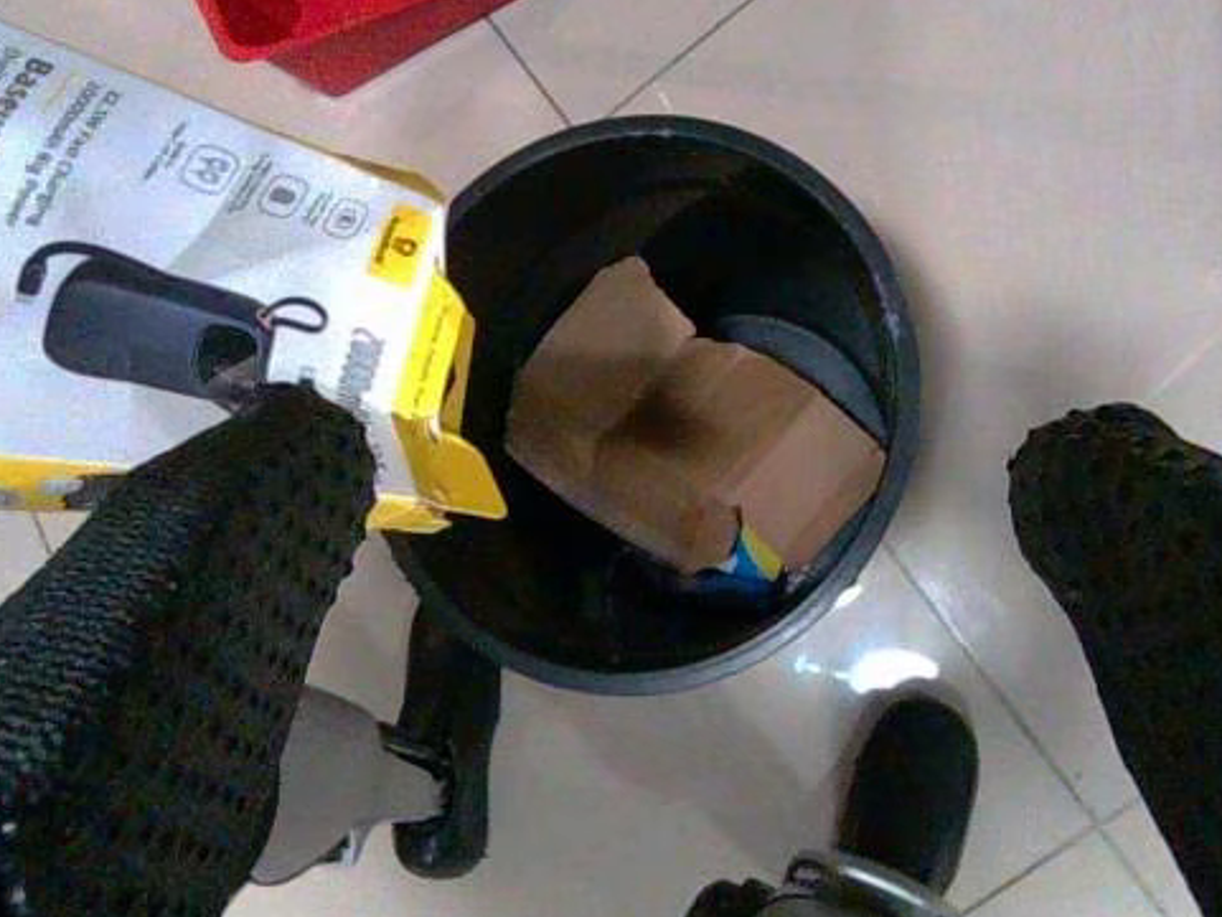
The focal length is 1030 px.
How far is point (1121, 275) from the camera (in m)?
0.60
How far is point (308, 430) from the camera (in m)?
0.09
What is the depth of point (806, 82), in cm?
68.8
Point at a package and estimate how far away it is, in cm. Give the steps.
Location: (677, 435)
Endpoints: (546, 338), (825, 542)
Size in the image = √((825 − 546)² + (542 − 338)²) = 346 px
Actual size ≈ 20.4 cm
Depth = focal length × actual size / size in the image = 1030 × 20.4 / 346 = 60.7 cm
